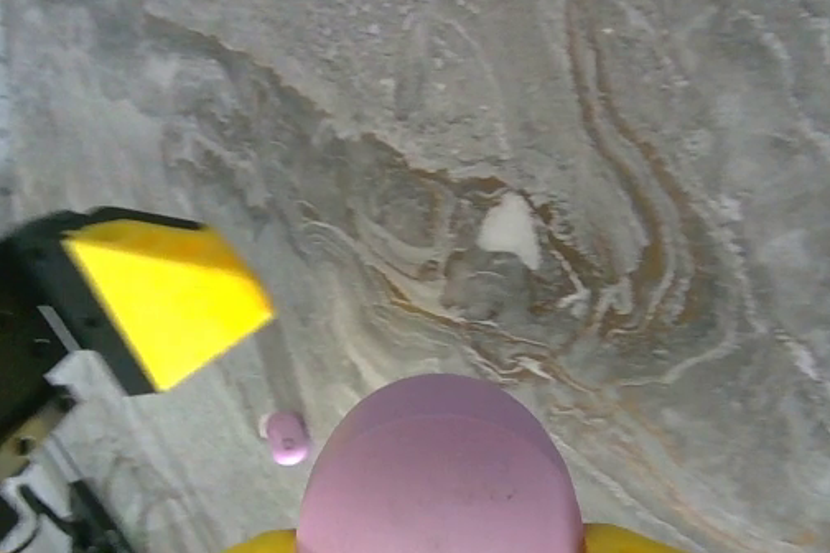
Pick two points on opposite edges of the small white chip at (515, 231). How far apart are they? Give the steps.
True span ≈ 1.4 cm
Edge pixels: (507, 252), (526, 203)
Span in the image = √((526 − 507)² + (252 − 203)²) = 53 px
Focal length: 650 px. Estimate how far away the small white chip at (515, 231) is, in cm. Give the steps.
Depth = focal length × true span / span in the image = 650 × 1.4 / 53 = 17.2 cm
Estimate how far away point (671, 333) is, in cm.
14.5
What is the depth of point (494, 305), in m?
0.181
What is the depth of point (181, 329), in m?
0.198
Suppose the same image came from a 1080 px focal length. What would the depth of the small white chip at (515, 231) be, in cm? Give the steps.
Depth = focal length × true span / span in the image = 1080 × 1.4 / 53 = 28.5 cm
